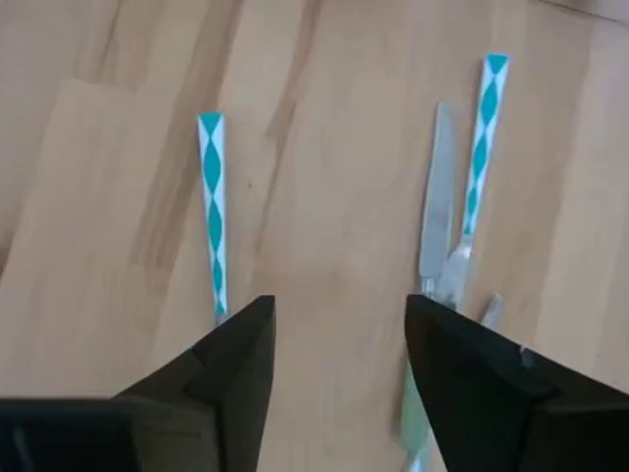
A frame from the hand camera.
> To give the pale green-handled utensil located at (210, 119) more sideways clearance from the blade located at (437, 220), which way should the pale green-handled utensil located at (210, 119) be slid in the image, right or left?
left
> If the slim pale green utensil handle located at (495, 64) were dragged vertically to the bottom of the photo, would the bottom-left quarter contain it?
no
> Counting pixel columns from the left edge, does the slim pale green utensil handle located at (495, 64) sit in a higher-numbered column than the pale green-handled utensil located at (210, 119)?
yes
> Reading the photo row by row from the bottom, which of the blade located at (437, 220) or the pale green-handled utensil located at (210, 119) would you reach first?
the blade
